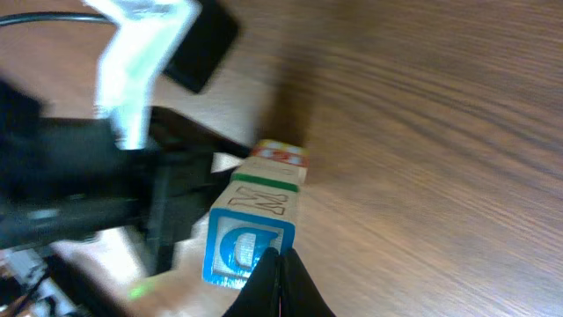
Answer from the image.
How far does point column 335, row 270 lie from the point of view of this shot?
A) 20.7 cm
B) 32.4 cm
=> A) 20.7 cm
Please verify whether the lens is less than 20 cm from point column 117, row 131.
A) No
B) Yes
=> B) Yes
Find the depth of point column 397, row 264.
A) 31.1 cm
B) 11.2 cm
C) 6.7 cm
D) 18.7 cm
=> D) 18.7 cm
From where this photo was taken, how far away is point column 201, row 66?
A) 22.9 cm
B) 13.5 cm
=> B) 13.5 cm
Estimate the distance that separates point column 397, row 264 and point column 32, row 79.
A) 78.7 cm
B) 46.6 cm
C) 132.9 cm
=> B) 46.6 cm
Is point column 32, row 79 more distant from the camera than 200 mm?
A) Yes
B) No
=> A) Yes
